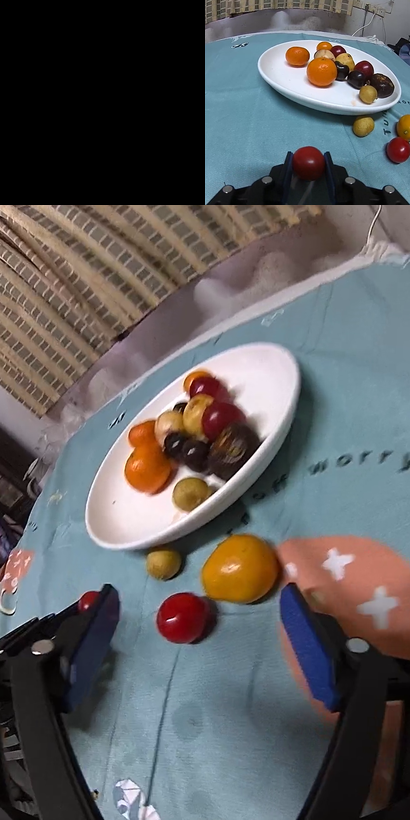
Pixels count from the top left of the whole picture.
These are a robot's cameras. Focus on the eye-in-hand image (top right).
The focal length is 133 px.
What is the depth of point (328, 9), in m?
0.605
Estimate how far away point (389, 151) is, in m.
0.126
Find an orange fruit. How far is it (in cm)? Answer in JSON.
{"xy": [408, 127], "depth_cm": 13.6}
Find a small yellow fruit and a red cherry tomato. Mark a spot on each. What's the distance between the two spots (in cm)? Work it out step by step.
Small yellow fruit: at (363, 126), depth ≈ 14.2 cm
Red cherry tomato: at (308, 163), depth ≈ 10.0 cm
Offset across the image ≈ 6.9 cm
Depth offset = 14.2 - 10.0 = 4.2 cm
Total distance = sqrt(offset across the image^2 + depth offset^2) = sqrt(6.9^2 + 4.2^2) = 8.1 cm
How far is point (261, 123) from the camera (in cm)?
14.9
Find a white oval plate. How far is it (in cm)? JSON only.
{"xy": [286, 79], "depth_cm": 20.2}
